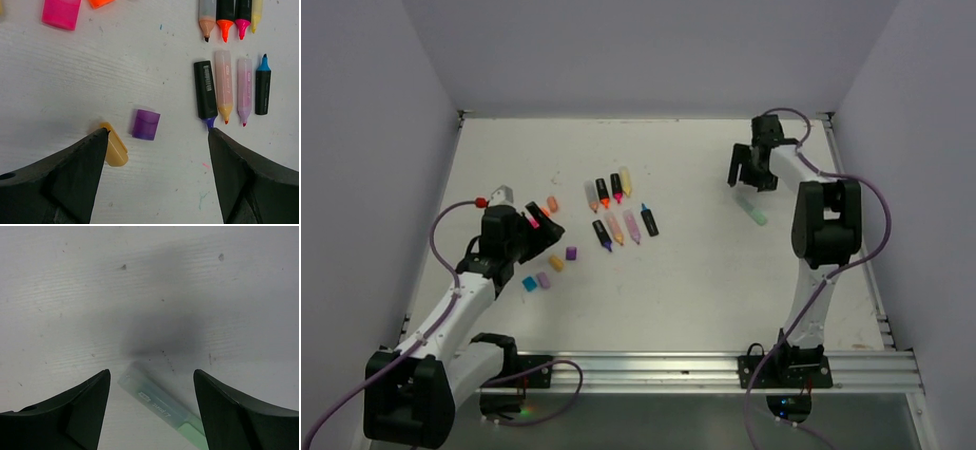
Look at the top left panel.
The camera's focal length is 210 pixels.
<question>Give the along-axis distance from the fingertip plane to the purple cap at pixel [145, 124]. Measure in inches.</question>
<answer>To be level with the purple cap at pixel [145, 124], the gripper must still advance 1.8 in.</answer>
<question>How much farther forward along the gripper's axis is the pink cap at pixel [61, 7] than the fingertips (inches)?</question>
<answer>The approach-axis offset between the TCP and the pink cap at pixel [61, 7] is 3.6 in.</answer>
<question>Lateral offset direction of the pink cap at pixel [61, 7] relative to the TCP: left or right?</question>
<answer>To center on the pink cap at pixel [61, 7], the arm must translate left.</answer>
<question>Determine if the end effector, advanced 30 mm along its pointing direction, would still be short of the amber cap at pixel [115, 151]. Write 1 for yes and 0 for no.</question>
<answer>0</answer>
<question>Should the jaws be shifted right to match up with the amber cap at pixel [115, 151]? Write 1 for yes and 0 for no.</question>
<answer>0</answer>
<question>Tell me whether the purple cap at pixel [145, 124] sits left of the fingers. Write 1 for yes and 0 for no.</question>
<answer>1</answer>
